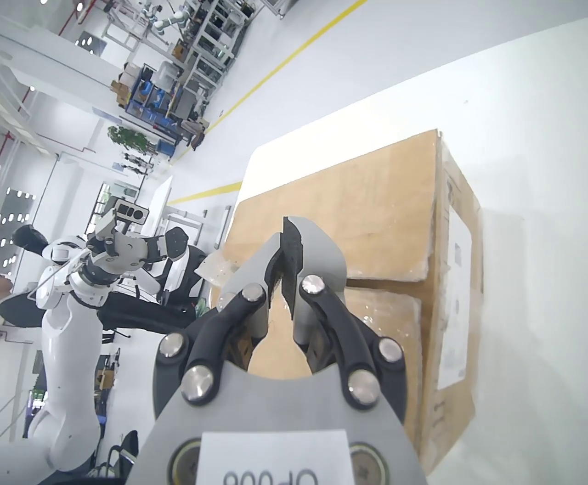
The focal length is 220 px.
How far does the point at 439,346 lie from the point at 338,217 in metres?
0.122

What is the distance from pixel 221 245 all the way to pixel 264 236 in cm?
206.3

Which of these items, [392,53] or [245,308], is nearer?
[245,308]

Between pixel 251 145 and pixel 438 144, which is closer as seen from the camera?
pixel 438 144

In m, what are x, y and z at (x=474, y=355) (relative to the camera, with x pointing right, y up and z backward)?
(0.185, -0.121, -0.203)

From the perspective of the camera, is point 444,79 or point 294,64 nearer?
point 444,79

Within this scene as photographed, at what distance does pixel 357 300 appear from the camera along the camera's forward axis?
0.521ft

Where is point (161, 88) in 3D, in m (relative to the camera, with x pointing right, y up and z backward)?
(-2.792, 3.199, -4.677)

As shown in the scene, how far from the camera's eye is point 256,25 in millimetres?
3729

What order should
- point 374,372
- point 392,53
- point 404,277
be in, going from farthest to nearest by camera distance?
1. point 392,53
2. point 404,277
3. point 374,372

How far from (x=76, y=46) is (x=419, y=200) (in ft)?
24.596

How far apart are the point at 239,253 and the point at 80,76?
706.3 cm

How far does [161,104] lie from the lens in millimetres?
4881

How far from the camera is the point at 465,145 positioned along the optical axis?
28.3cm

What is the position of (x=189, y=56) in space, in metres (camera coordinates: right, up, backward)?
(-1.947, 3.492, -4.158)

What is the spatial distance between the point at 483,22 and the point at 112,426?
6163 mm

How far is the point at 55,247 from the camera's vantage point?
1.544m

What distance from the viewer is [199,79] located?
441.8 cm

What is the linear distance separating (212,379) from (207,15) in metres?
5.585

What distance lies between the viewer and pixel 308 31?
215.9 cm

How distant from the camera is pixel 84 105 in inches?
187.28

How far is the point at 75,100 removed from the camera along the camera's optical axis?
15.060ft

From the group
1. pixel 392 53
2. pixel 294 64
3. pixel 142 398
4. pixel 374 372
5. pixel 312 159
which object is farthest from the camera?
pixel 142 398
